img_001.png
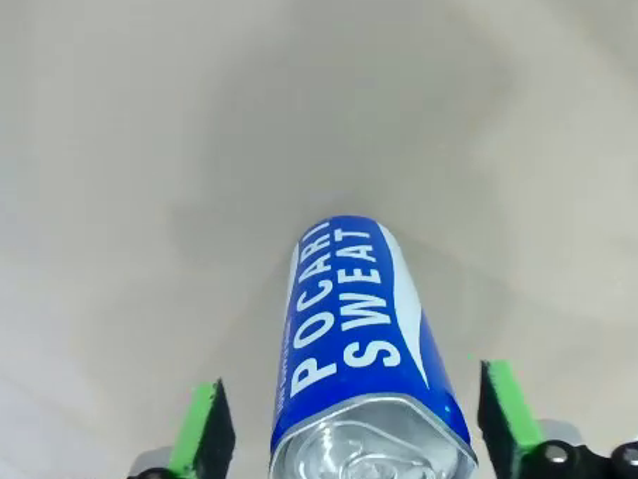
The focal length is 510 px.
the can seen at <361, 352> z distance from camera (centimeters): 12
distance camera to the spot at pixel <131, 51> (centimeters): 20
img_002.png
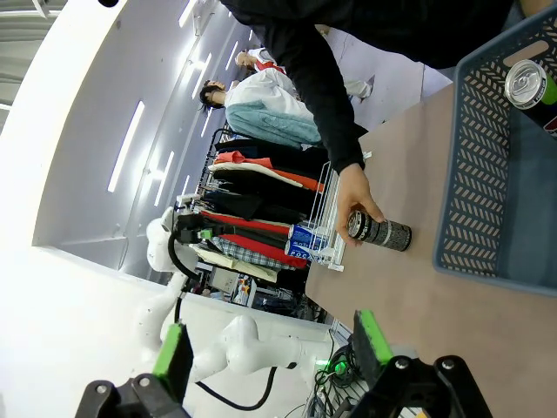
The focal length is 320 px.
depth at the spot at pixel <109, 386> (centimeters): 8
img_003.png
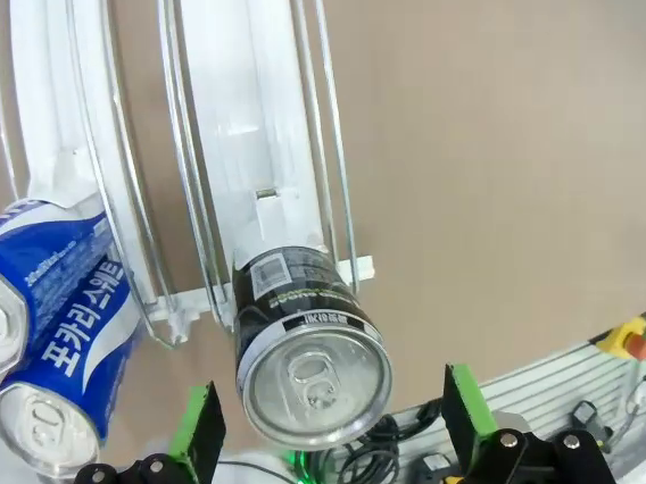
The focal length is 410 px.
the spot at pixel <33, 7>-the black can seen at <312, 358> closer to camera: black can seen at <312, 358>
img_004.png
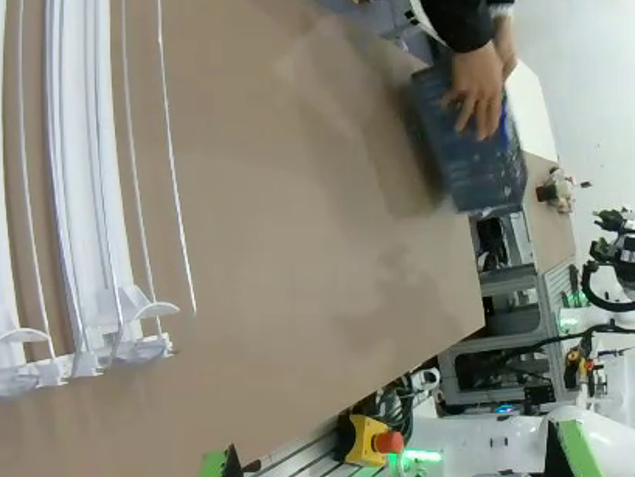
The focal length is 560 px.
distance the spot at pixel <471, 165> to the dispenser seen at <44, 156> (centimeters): 82
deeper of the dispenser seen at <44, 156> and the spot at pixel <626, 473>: spot at pixel <626, 473>
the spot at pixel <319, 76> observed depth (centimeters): 81
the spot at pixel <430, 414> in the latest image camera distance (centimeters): 116
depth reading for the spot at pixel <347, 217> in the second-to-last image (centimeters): 28
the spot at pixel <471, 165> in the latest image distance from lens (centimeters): 105
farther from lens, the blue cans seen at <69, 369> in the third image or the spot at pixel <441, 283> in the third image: spot at pixel <441, 283> in the third image
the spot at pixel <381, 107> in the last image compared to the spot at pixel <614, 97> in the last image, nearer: spot at pixel <381, 107> in the last image
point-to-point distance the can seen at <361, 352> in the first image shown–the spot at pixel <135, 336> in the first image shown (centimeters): 17
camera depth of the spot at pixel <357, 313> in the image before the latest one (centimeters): 14
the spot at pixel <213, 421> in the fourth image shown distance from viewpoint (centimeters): 52
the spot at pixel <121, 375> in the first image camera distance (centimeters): 26
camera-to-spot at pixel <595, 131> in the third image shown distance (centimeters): 30
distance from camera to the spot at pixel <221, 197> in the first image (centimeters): 23
